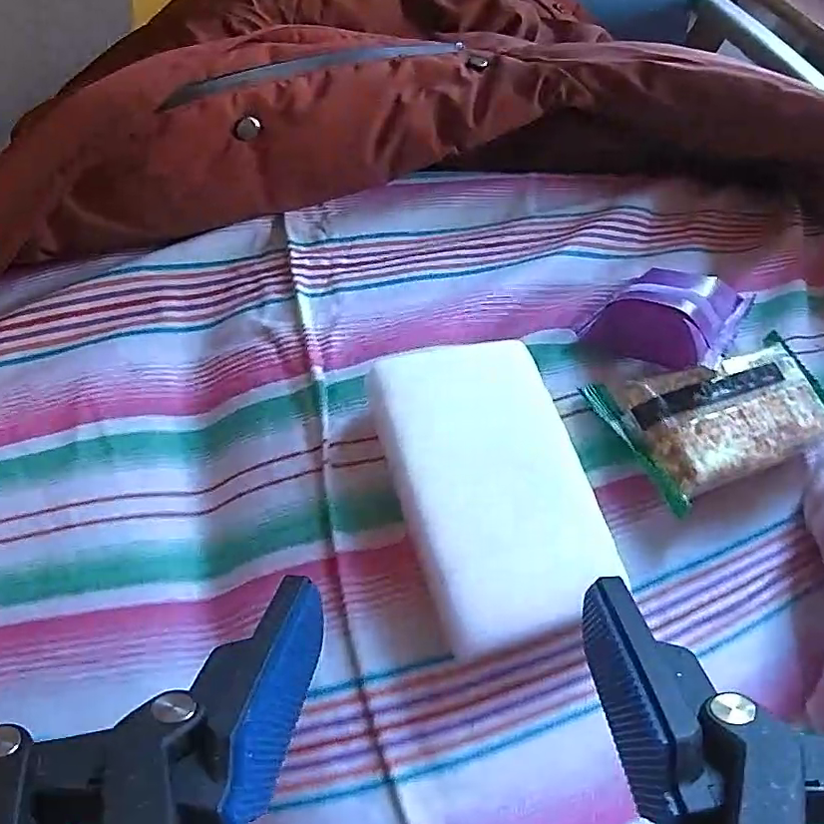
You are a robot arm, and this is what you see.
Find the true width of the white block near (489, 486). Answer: about 5.8 centimetres
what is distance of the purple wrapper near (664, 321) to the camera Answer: about 21.8 centimetres
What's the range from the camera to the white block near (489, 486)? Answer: about 17.9 centimetres
